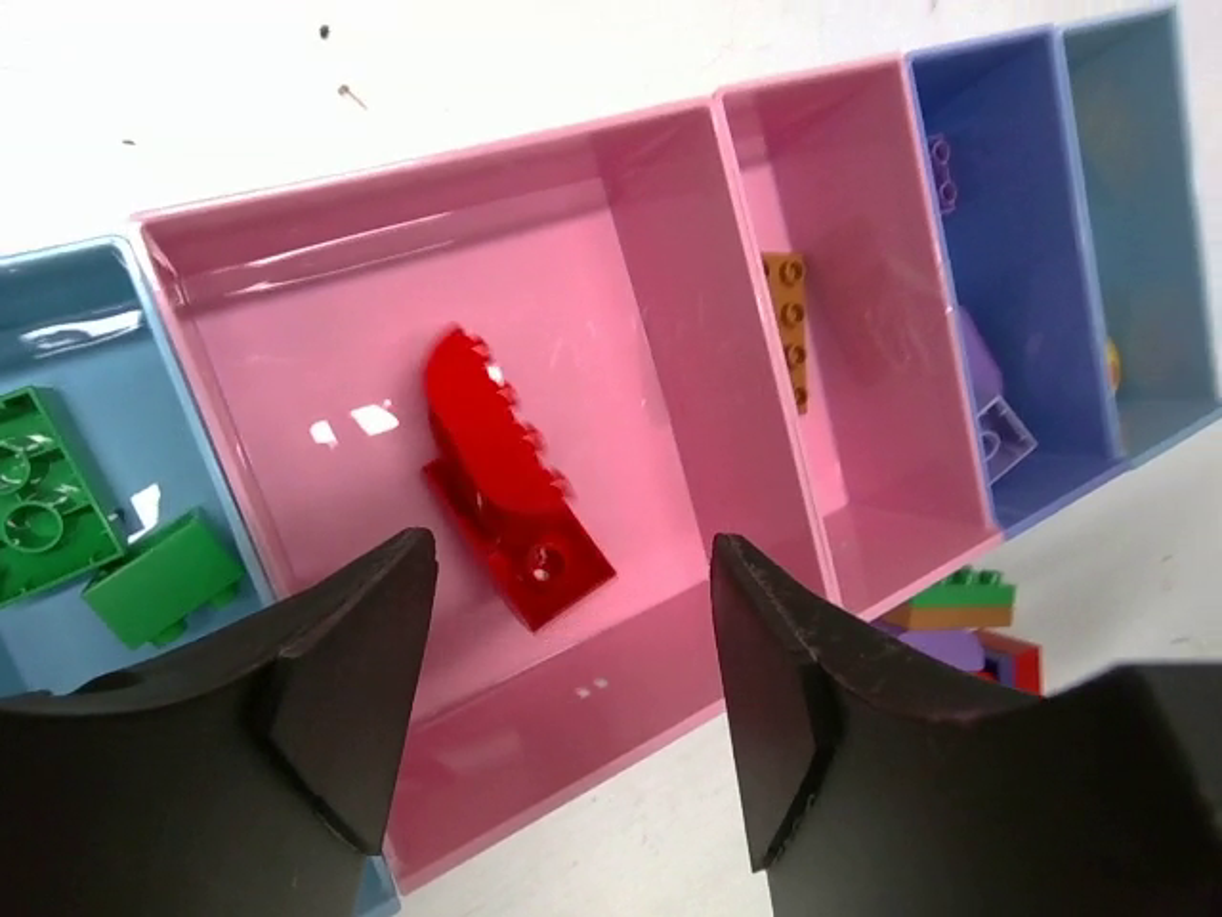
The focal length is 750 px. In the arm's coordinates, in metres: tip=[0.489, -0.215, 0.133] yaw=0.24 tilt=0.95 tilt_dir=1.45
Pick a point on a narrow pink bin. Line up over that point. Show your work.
Narrow pink bin: at (869, 232)
Going straight down, the gripper lands at: (449, 514)
Gap right in the picture: about 0.144 m
Gap up in the picture: about 0.099 m
Picture right, in the arm's axes = (cos(yaw), sin(yaw)) = (cos(0.24), sin(0.24)) = (0.971, 0.238)
Picture up, in the arm's axes = (-sin(yaw), cos(yaw)) = (-0.238, 0.971)
Move = gap right * picture right + gap up * picture up = 0.144 * (0.971, 0.238) + 0.099 * (-0.238, 0.971) = (0.116, 0.130) m
New position = tip + move = (0.489, -0.215) + (0.116, 0.130) = (0.605, -0.085) m
Distance to move = sqrt(0.116^2 + 0.130^2) = 0.174 m
Already lined up (within 0.02 m)? 0.174 >= 0.02, so no
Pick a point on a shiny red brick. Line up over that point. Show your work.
Shiny red brick: at (501, 469)
Going straight down, the gripper lands at: (449, 514)
Gap right in the picture: about 0.010 m
Gap up in the picture: about 0.014 m
Picture right, in the arm's axes = (cos(yaw), sin(yaw)) = (cos(0.24), sin(0.24)) = (0.971, 0.238)
Picture up, in the arm's axes = (-sin(yaw), cos(yaw)) = (-0.238, 0.971)
Move = gap right * picture right + gap up * picture up = 0.010 * (0.971, 0.238) + 0.014 * (-0.238, 0.971) = (0.006, 0.016) m
New position = tip + move = (0.489, -0.215) + (0.006, 0.016) = (0.495, -0.199) m
Distance to move = sqrt(0.006^2 + 0.016^2) = 0.017 m
Already lined up (within 0.02 m)? 0.017 < 0.02, so yes
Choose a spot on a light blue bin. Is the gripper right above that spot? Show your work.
Light blue bin: at (86, 318)
Going straight down, the gripper lands at: (449, 514)
Gap right in the picture: about -0.098 m
Gap up in the picture: about 0.056 m
Picture right, in the arm's axes = (cos(yaw), sin(yaw)) = (cos(0.24), sin(0.24)) = (0.971, 0.238)
Picture up, in the arm's axes = (-sin(yaw), cos(yaw)) = (-0.238, 0.971)
Move = gap right * picture right + gap up * picture up = -0.098 * (0.971, 0.238) + 0.056 * (-0.238, 0.971) = (-0.108, 0.031) m
New position = tip + move = (0.489, -0.215) + (-0.108, 0.031) = (0.381, -0.184) m
Distance to move = sqrt((-0.108)^2 + 0.031^2) = 0.112 m
Lined up (within 0.02 m)? 0.112 >= 0.02, so no
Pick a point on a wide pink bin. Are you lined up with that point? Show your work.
Wide pink bin: at (669, 268)
Going straight down, the gripper lands at: (449, 514)
Gap right in the picture: about 0.070 m
Gap up in the picture: about 0.082 m
Picture right, in the arm's axes = (cos(yaw), sin(yaw)) = (cos(0.24), sin(0.24)) = (0.971, 0.238)
Picture up, in the arm's axes = (-sin(yaw), cos(yaw)) = (-0.238, 0.971)
Move = gap right * picture right + gap up * picture up = 0.070 * (0.971, 0.238) + 0.082 * (-0.238, 0.971) = (0.048, 0.096) m
New position = tip + move = (0.489, -0.215) + (0.048, 0.096) = (0.537, -0.119) m
Distance to move = sqrt(0.048^2 + 0.096^2) = 0.107 m
Lined up (within 0.02 m)? 0.107 >= 0.02, so no
